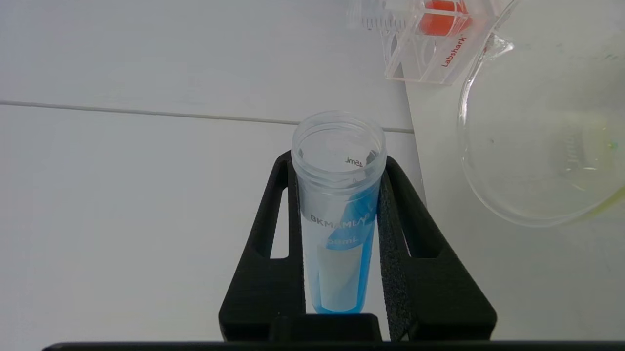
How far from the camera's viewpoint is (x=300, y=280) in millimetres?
74

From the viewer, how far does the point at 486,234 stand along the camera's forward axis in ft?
0.999

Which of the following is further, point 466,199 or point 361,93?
point 361,93

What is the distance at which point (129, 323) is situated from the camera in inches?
11.70

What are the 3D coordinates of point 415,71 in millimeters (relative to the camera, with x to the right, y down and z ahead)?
(110, -104, 323)

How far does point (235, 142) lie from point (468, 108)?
301 millimetres

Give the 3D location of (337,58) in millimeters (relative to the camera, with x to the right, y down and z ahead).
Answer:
(43, -172, 473)

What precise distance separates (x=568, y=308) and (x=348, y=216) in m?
0.209

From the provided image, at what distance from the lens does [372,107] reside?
0.444 m

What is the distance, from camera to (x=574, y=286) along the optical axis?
213 millimetres

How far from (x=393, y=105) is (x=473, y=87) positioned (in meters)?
0.323

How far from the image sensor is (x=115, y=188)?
1.158 ft

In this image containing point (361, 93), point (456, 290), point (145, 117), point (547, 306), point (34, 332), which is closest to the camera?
point (456, 290)

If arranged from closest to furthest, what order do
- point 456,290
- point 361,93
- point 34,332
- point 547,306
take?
point 456,290 → point 547,306 → point 34,332 → point 361,93

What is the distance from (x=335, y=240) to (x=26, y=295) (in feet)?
1.136

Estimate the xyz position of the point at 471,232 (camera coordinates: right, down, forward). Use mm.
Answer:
(169, 61, 325)

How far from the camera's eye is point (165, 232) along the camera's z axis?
33.8 centimetres

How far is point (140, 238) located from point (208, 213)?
7.3cm

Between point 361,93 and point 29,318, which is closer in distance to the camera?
point 29,318

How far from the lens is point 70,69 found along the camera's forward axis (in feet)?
1.349

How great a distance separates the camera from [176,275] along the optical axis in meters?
0.320

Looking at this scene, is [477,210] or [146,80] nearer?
[477,210]

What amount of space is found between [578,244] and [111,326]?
39.1 centimetres
